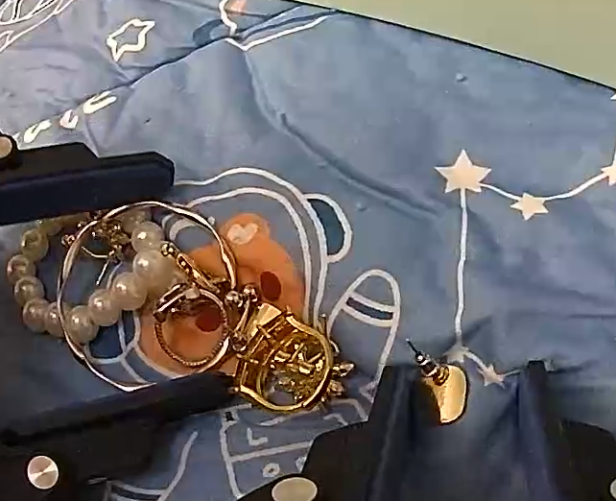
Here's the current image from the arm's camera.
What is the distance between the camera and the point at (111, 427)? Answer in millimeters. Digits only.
119
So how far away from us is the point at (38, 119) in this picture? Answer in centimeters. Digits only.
21.0
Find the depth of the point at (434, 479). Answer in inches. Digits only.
4.3
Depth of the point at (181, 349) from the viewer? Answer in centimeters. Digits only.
14.2
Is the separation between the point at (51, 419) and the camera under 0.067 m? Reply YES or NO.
NO.
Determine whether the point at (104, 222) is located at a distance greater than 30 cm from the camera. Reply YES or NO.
NO.
